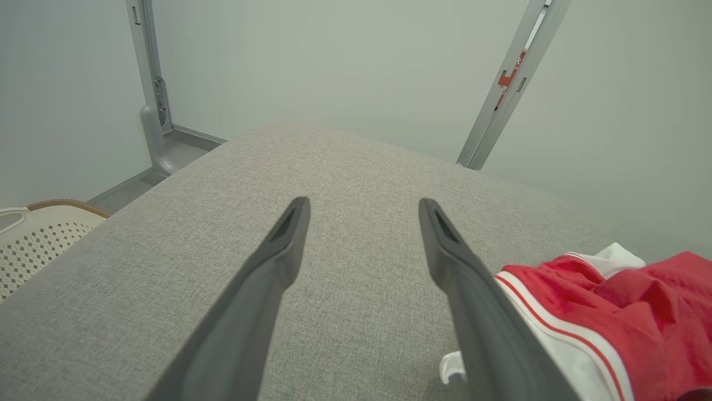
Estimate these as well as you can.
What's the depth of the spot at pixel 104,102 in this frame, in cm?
56.1 centimetres

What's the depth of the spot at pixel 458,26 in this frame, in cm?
62.0 centimetres

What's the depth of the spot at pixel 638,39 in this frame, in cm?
54.4 centimetres

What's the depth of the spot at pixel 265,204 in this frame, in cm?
29.6 centimetres

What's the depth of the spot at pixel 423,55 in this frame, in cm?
66.9 centimetres

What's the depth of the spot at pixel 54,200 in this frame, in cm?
49.3 centimetres

